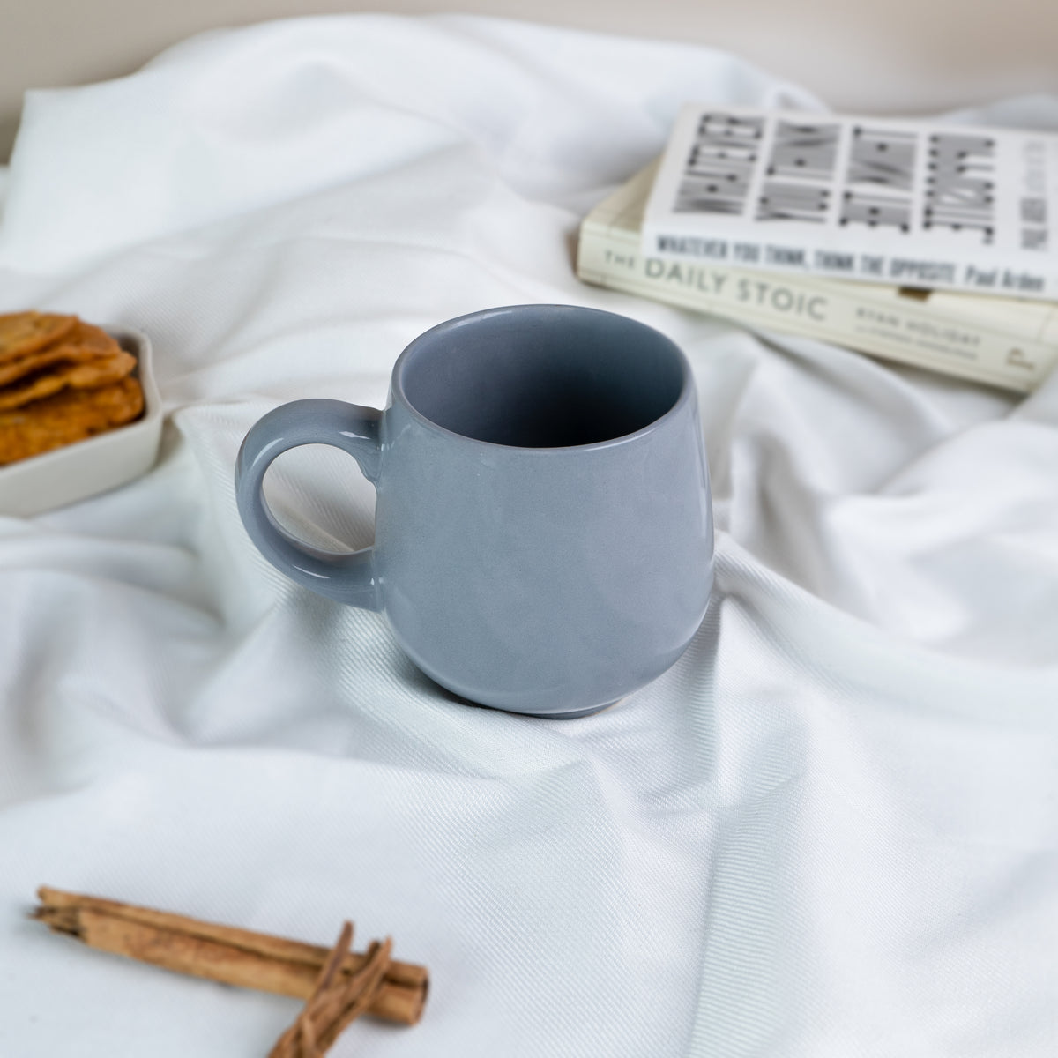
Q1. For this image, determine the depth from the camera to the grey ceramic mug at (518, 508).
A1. Somewhere near 43.9 cm.

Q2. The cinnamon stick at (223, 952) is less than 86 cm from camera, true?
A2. yes

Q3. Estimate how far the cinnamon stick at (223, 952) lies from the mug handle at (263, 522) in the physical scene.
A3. I get 11.5 cm.

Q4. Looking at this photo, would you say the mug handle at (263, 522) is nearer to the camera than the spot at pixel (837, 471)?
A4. yes

